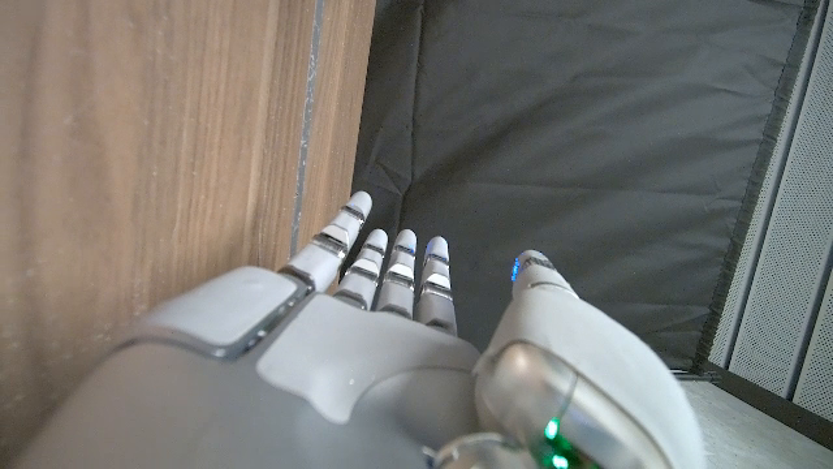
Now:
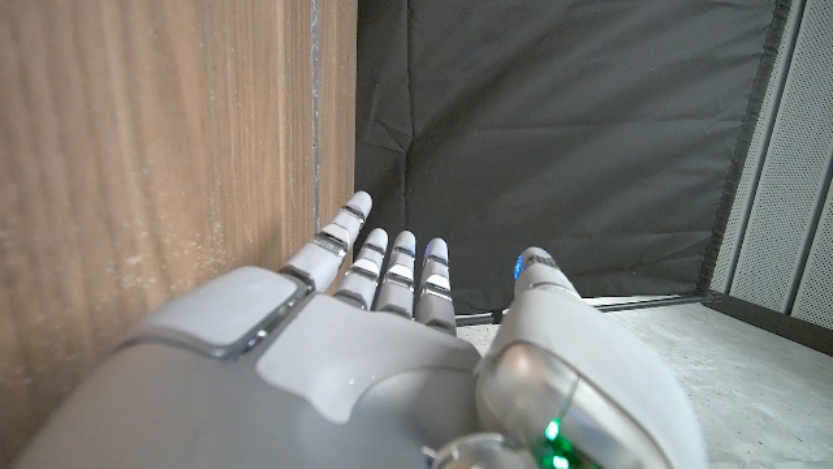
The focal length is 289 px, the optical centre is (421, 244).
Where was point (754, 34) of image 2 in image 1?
[753, 121]
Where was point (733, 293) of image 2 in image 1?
[732, 370]
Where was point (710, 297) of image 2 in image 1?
[706, 376]
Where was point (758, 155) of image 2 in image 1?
[758, 231]
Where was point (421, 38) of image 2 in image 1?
[428, 90]
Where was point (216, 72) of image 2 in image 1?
[168, 144]
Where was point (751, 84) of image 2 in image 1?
[750, 167]
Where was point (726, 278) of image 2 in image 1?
[725, 355]
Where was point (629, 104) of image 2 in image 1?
[628, 174]
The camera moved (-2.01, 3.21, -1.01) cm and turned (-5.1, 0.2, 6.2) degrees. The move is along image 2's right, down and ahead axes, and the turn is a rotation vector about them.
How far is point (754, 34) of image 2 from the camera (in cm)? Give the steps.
In image 1: (753, 121)
Lens distortion: small, but non-square pixels can throw off triangulation
Depth: about 58.5 cm
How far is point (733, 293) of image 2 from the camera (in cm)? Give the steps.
In image 1: (732, 370)
Lens distortion: small, but non-square pixels can throw off triangulation
Depth: about 121.0 cm
